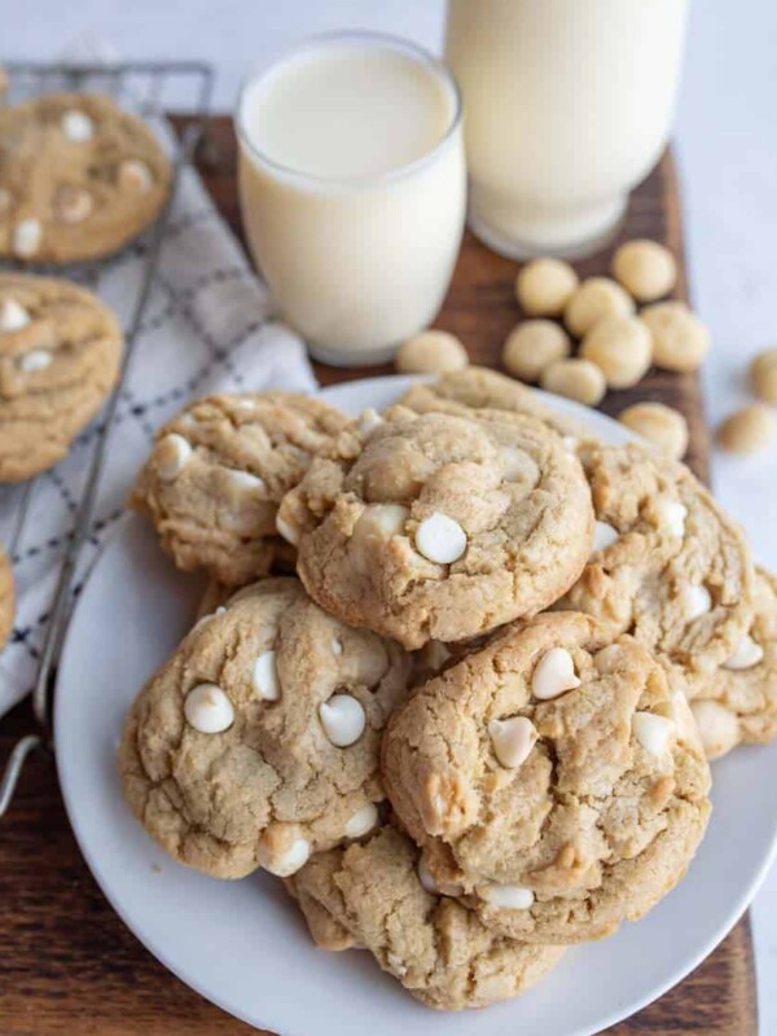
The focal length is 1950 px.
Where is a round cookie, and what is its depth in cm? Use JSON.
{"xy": [551, 778], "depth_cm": 44.0}
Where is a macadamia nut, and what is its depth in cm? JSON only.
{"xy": [619, 350], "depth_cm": 57.4}
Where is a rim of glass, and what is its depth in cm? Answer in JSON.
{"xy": [351, 38], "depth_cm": 57.1}
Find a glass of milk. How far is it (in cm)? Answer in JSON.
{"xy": [352, 191], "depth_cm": 54.0}
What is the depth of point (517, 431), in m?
0.48
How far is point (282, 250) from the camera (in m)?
0.56
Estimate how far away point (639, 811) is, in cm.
43.8
